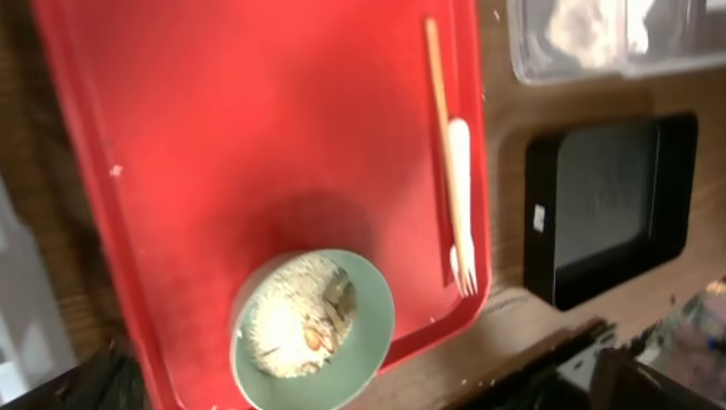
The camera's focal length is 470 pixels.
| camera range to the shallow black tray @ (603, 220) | 21.1 inches |
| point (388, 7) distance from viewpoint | 13.6 inches |
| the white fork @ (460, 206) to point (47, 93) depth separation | 6.2 inches |
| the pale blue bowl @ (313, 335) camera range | 13.5 inches |
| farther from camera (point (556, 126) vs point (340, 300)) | Point (556, 126) |
